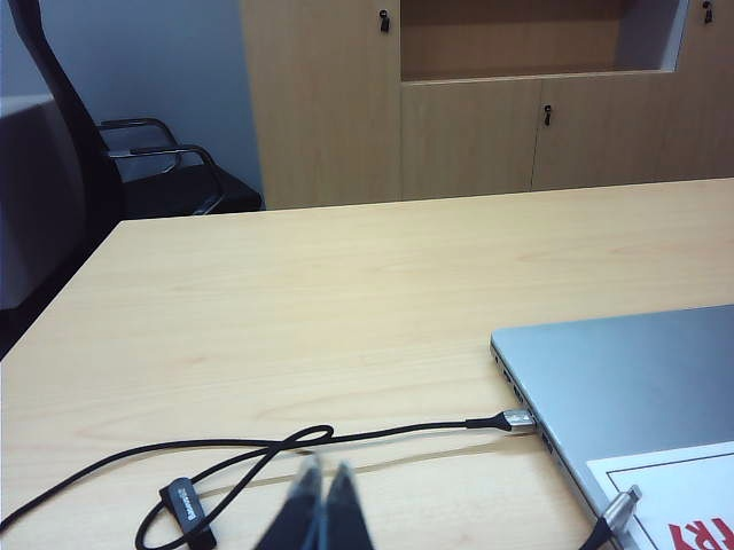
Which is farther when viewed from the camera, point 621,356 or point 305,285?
point 305,285

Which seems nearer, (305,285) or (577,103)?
(305,285)

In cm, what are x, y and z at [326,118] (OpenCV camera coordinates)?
(-17.8, -55.8, 183.9)

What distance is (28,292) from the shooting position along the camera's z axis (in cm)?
170.9

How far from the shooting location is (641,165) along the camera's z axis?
2.079 meters

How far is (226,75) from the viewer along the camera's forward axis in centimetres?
215.3

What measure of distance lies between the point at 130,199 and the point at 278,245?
1576 millimetres

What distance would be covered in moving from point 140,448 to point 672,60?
7.376ft

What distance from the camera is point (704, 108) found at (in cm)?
200.5

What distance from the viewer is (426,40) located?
219.0 centimetres

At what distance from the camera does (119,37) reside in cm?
203.5

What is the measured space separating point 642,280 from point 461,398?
0.844ft

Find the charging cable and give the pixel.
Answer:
(343, 435)

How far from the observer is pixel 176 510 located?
27.3cm

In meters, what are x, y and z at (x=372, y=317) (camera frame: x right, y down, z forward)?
(-0.004, 0.036, 0.454)

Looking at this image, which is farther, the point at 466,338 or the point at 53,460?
the point at 466,338

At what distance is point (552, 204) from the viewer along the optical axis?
705 mm

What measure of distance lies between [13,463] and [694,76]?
7.597 ft
